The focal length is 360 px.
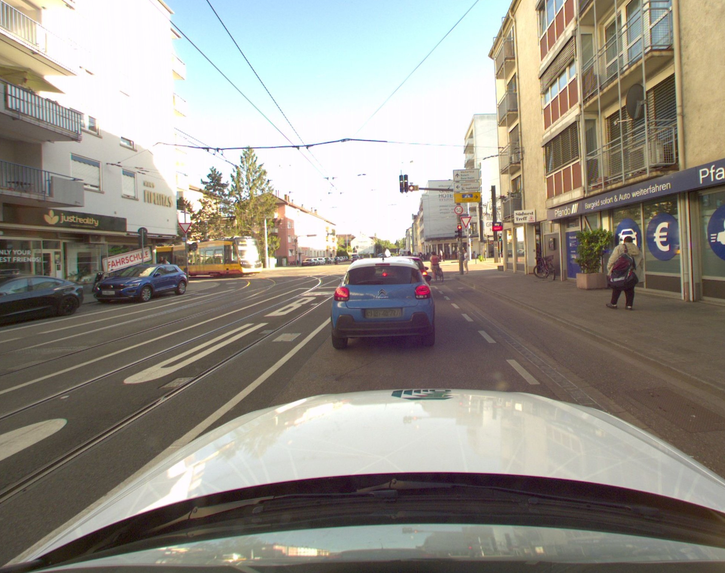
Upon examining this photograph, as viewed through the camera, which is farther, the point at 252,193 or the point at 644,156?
the point at 252,193

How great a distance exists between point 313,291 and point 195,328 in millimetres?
7297

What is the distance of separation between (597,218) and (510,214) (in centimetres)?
729

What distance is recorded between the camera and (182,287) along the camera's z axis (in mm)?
19657

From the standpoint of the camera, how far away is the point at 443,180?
70824 mm

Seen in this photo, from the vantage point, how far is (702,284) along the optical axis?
699cm

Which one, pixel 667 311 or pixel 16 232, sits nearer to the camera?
pixel 667 311

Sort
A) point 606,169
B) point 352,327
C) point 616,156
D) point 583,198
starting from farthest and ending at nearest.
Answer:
point 583,198 → point 606,169 → point 616,156 → point 352,327

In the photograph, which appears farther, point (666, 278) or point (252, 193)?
point (252, 193)

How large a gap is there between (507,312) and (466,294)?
409 cm

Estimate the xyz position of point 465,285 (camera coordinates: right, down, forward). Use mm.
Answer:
(4818, -28, 16281)

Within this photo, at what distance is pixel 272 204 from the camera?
62.6m

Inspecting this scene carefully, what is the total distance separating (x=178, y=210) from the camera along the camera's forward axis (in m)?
25.7

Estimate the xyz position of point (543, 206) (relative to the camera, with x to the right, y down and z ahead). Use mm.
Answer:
(8268, -3570, 15242)

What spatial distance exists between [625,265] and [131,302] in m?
18.0

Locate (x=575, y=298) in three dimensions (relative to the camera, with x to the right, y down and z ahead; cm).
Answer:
(565, 33, 894)

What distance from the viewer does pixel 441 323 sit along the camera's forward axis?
7.81 m

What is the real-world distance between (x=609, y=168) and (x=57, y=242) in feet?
82.3

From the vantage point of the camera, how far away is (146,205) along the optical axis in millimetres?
23229

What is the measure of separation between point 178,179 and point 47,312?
56.1 feet

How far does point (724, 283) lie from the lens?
21.2 ft

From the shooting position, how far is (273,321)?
9.28 metres

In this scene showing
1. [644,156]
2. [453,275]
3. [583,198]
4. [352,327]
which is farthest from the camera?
[453,275]
